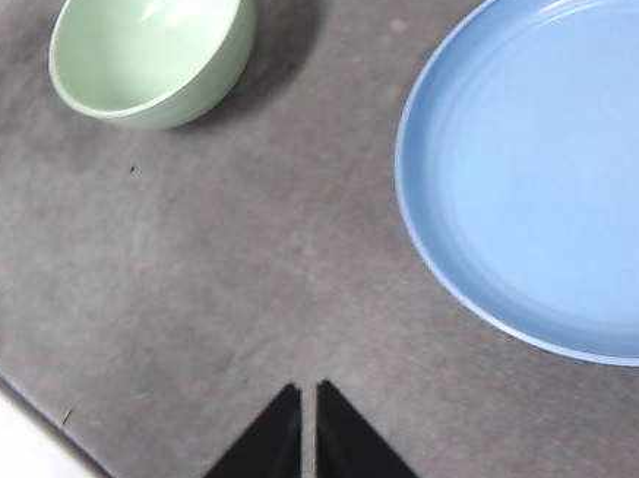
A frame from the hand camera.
Input: What tool-frame translation puts the tip on the empty blue plate at 590,148 (metres)?
Output: Roughly 0.134 m right, 0.002 m up and 0.204 m forward.
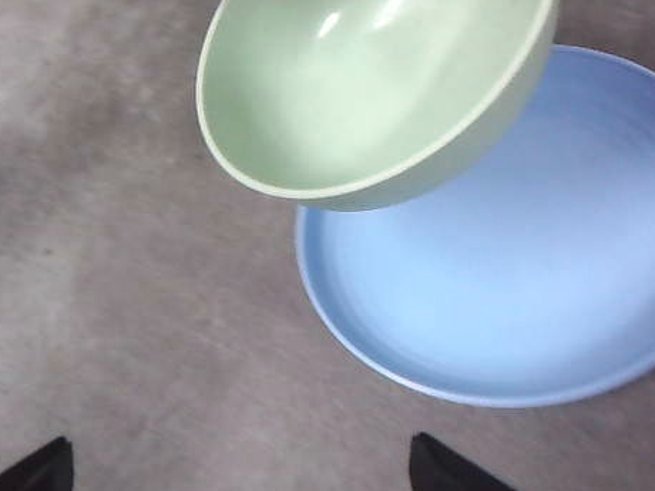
Input: What tool-frame translation puts the tip on the green bowl at 372,78 (metres)?
Output: Roughly 0.057 m right, 0.062 m up and 0.194 m forward.
